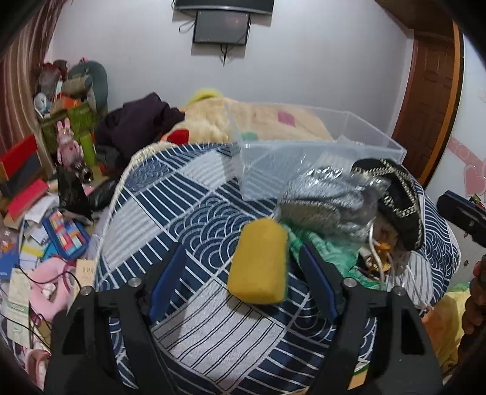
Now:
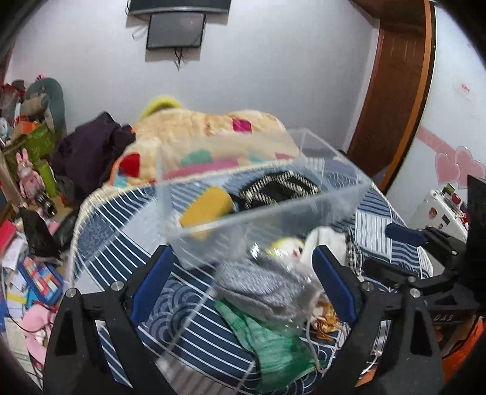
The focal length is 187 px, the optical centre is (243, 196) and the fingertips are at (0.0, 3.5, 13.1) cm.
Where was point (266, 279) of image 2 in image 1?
[332, 187]
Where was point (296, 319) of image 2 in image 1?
[357, 234]
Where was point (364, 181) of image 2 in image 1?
[402, 149]
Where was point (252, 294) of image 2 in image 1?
[321, 198]
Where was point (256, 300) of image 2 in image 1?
[325, 203]
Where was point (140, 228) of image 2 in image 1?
[198, 168]
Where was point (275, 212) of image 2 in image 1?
[328, 148]
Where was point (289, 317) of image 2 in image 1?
[353, 227]
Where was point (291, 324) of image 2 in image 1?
[353, 238]
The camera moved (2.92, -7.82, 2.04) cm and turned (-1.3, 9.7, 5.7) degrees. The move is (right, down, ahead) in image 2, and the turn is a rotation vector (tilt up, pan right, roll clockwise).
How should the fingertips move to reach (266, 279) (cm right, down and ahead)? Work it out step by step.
Same point in image 1: (332, 187)
Lens distortion: too large to triangulate
Estimated depth: about 13.0 cm
Right of the camera: about 1.7 cm
Down from the camera: about 6.3 cm
Offset = (right, down, depth) - fingertips = (1.7, 6.3, 13.0) - (0.0, 3.5, 13.1) = (1.7, 2.8, -0.1) cm
If I closed now, would that point be between the fingertips? no
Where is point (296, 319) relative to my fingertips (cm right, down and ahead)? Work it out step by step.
Same point in image 1: (357, 234)
Lens distortion: too large to triangulate
Estimated depth: about 11.9 cm
Right of the camera: about 4.1 cm
Down from the camera: about 9.6 cm
Offset = (right, down, depth) - fingertips = (4.1, 9.6, 11.9) - (0.0, 3.5, 13.1) = (4.1, 6.1, -1.2) cm
If I closed now, would that point be between the fingertips? no
